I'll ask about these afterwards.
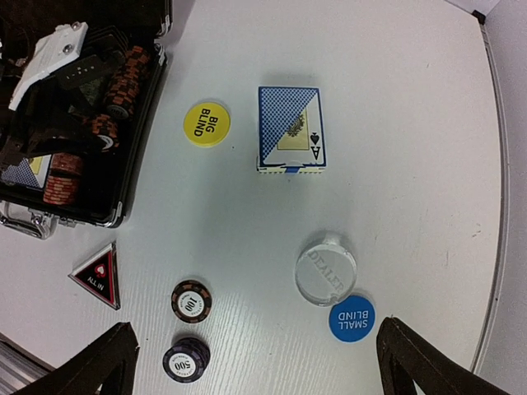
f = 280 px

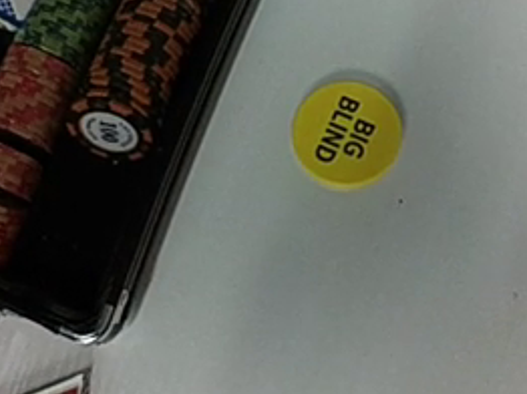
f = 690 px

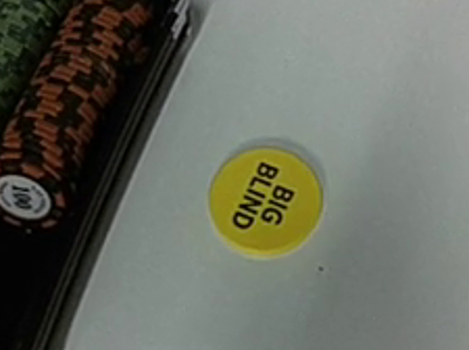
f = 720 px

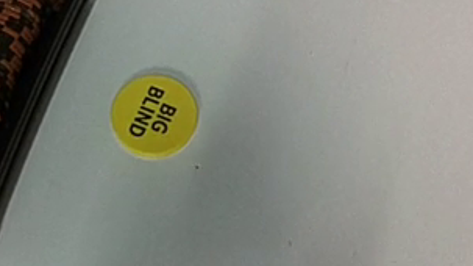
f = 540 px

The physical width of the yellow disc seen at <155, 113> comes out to 5.1 centimeters.
